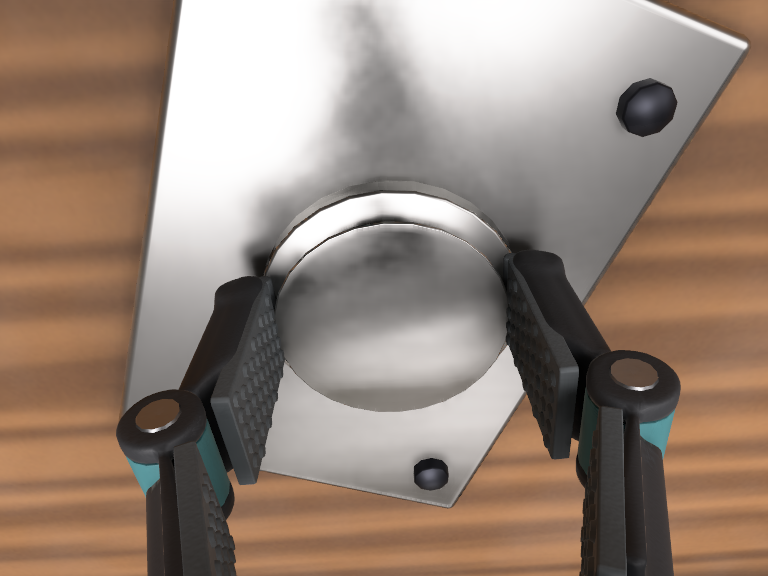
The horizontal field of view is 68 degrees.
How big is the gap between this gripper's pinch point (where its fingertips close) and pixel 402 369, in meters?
0.02

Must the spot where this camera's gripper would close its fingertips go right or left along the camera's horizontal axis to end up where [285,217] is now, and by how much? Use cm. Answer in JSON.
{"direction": "left", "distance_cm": 2.6}

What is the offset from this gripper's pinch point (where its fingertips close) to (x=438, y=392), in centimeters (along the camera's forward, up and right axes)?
(1.9, -1.8, 1.3)

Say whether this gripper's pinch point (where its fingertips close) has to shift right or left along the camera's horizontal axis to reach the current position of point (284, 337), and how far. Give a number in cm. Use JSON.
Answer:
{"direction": "left", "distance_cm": 2.7}

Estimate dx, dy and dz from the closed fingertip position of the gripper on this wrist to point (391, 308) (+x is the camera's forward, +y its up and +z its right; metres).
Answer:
(0.003, 0.006, 0.000)

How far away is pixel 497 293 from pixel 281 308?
5.2cm

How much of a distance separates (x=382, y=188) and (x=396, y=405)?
2.41 inches

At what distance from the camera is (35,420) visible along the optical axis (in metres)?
0.19

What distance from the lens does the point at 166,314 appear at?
15.7cm

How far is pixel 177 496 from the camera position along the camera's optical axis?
0.09 meters

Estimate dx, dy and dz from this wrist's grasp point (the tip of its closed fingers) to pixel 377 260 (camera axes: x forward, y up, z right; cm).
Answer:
(-0.4, 1.7, -0.3)

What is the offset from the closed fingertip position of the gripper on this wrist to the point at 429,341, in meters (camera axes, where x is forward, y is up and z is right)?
(0.009, -0.003, 0.010)

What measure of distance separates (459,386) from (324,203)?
0.201 ft

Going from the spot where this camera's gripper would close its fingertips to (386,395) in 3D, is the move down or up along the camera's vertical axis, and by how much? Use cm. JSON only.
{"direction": "down", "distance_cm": 1.9}

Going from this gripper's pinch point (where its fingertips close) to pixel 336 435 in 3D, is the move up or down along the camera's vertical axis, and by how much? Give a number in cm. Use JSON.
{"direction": "down", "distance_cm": 3.7}

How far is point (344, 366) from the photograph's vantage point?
0.15 metres

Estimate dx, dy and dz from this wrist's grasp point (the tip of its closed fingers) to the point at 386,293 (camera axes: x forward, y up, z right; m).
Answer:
(0.001, 0.009, -0.001)

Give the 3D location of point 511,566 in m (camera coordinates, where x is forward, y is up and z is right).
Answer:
(0.243, -0.118, 0.054)

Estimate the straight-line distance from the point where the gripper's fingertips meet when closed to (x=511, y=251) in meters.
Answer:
0.04

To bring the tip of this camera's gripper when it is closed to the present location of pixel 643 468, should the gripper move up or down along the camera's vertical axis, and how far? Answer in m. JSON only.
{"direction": "down", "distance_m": 0.017}
